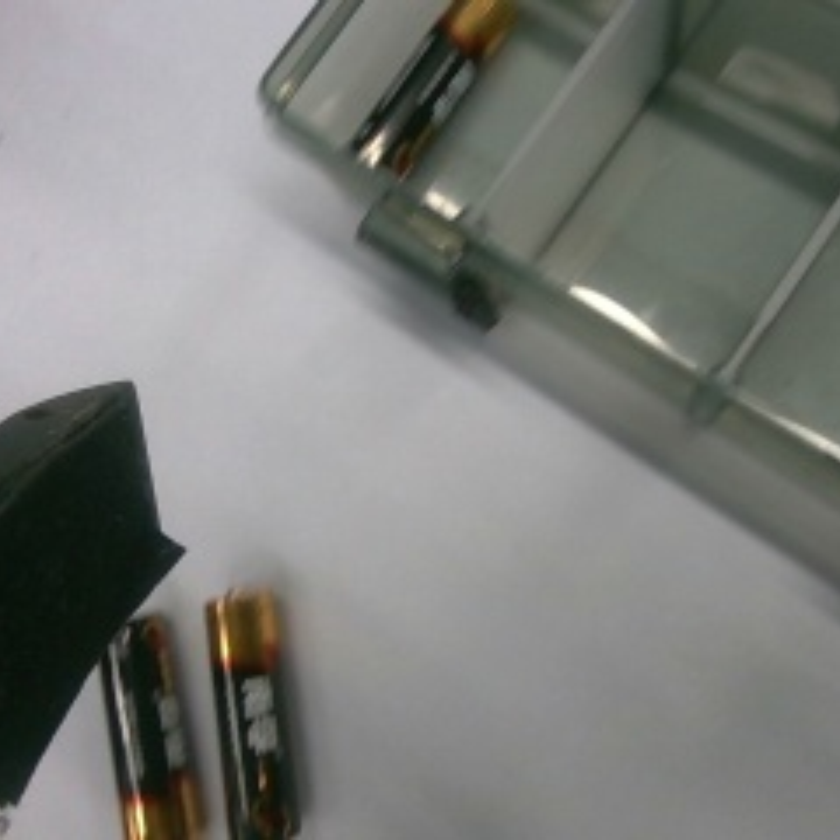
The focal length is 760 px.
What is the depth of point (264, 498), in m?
0.17
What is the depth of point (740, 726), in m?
0.14
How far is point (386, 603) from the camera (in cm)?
16.1
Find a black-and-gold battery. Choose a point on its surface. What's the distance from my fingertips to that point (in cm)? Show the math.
Where the fingertips would meet: pixel (534, 463), depth ≈ 11.2 cm
Black-and-gold battery: pixel (145, 708), depth ≈ 15.4 cm
Ahead = object depth − fingertip depth = 15.4 − 11.2 = 4.2 cm
Right of the fingertips ≈ -7.6 cm
Down from the fingertips ≈ 5.3 cm
Distance = √(ahead² + right² + down²) = √(4.2² + (-7.6)² + 5.3²) = 10.2 cm
